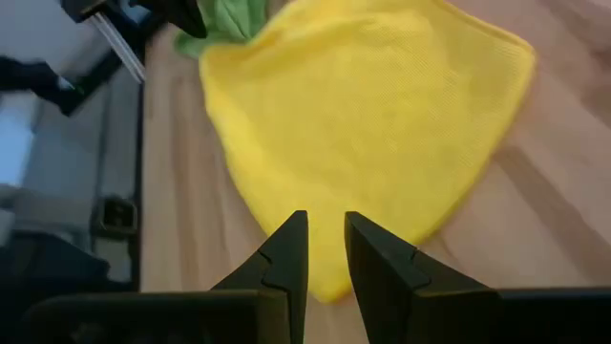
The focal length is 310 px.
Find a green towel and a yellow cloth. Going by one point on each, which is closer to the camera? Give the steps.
Green towel: pixel (234, 17), depth: about 39.6 cm
Yellow cloth: pixel (364, 100), depth: about 29.6 cm
Depths: 29.6 < 39.6
Closer: yellow cloth
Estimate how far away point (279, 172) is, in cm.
31.8
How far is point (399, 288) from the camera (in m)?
0.07
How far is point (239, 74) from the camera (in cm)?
40.5
